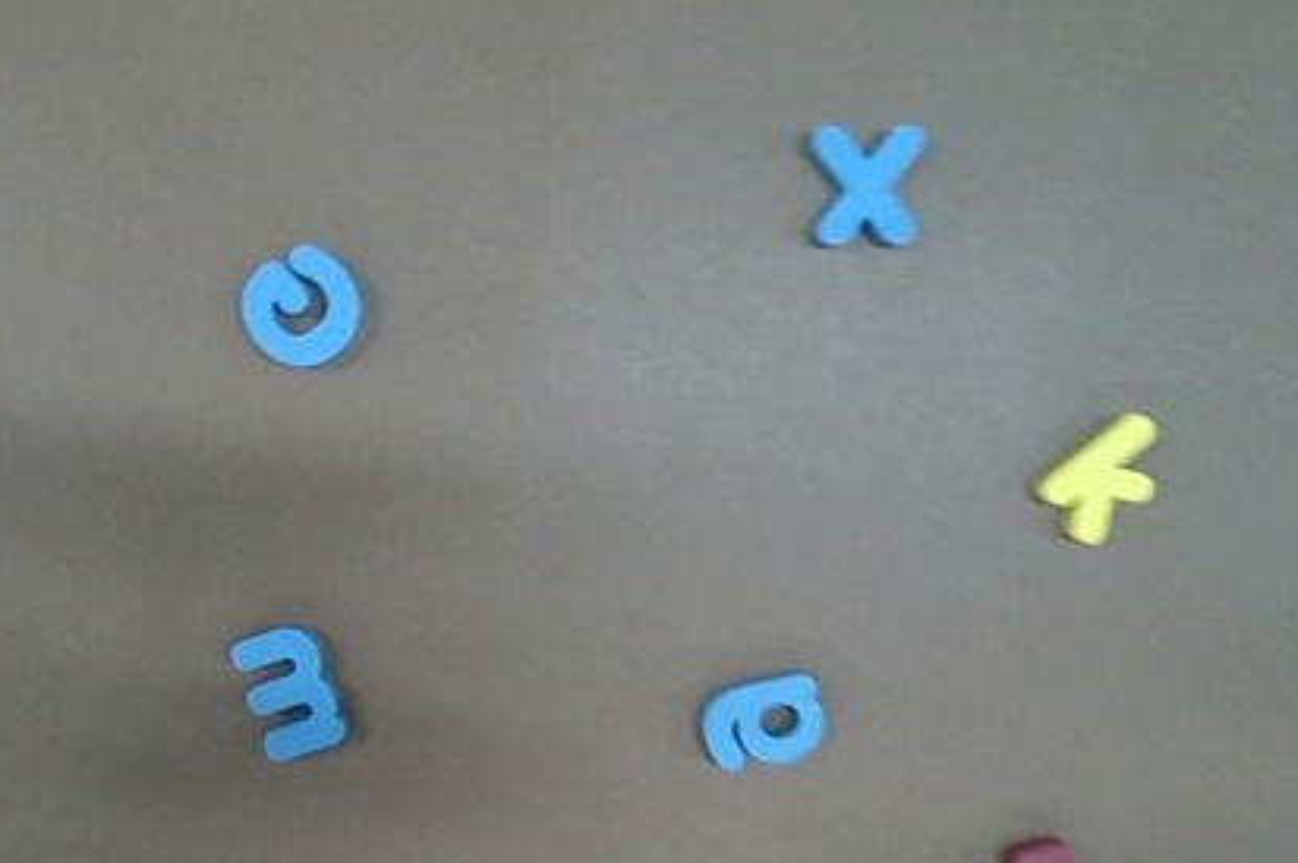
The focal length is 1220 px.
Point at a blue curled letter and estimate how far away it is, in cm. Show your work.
Location: (738, 716)
Edges: (702, 730), (824, 713)
Span in pixels = sqrt((824 - 702)**2 + (730 - 713)**2) = 123 px
Actual span ~ 3.4 cm
Distance = focal length * actual span / span in pixels = 1220 * 3.4 / 123 = 33.7 cm
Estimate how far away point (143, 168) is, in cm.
33.8
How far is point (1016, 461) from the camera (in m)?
0.34
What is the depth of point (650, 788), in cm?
35.2
